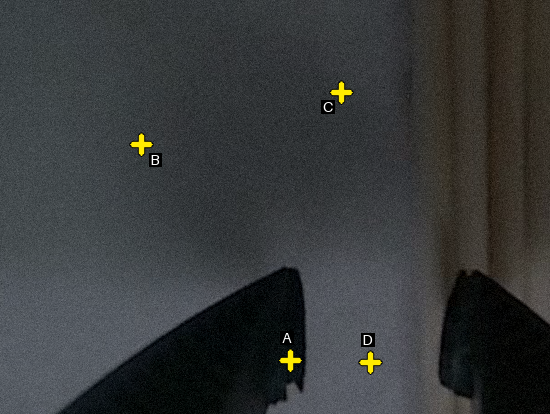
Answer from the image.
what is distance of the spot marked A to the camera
0.121 meters
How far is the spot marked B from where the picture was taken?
0.121 meters
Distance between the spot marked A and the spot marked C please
0.040 meters
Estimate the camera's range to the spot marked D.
0.135 meters
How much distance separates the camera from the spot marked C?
0.122 meters
